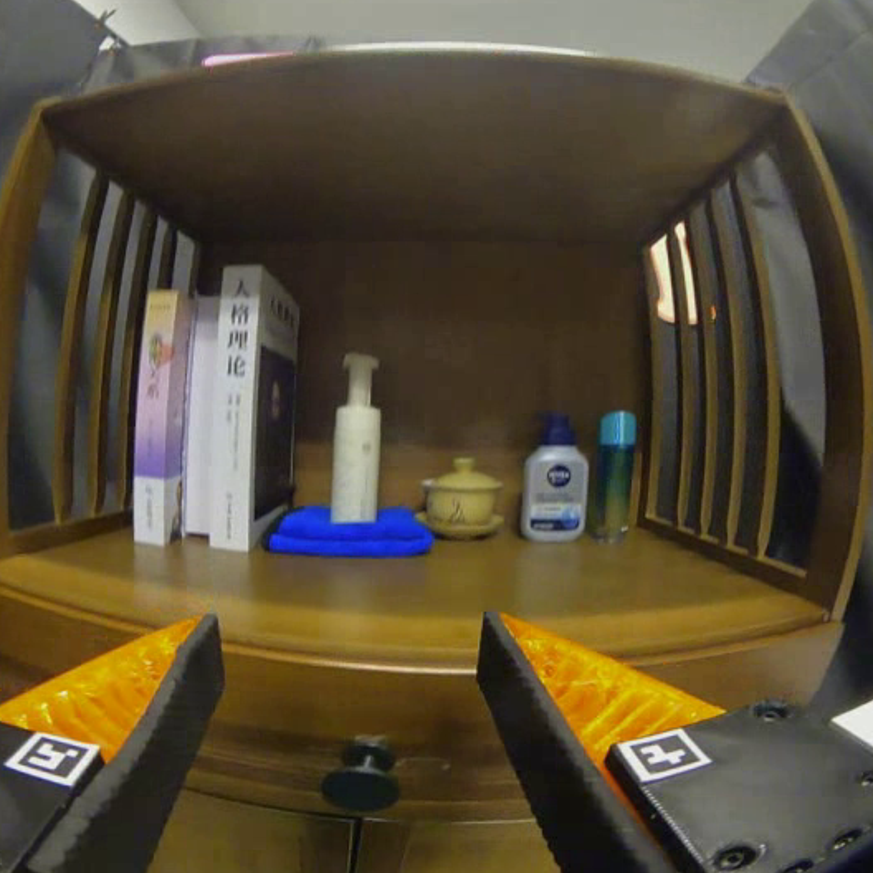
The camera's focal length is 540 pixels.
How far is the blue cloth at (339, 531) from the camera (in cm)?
44.0
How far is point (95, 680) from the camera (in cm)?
10.1
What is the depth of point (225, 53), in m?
1.163
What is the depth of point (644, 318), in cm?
56.9
